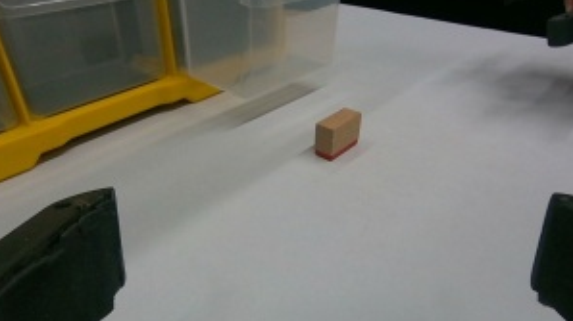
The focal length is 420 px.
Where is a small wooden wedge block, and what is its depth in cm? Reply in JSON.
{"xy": [337, 127], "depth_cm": 28.2}
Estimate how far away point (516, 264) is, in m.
0.212
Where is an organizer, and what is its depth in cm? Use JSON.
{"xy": [37, 49], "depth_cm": 26.7}
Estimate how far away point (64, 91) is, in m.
0.291
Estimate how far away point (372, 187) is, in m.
0.267
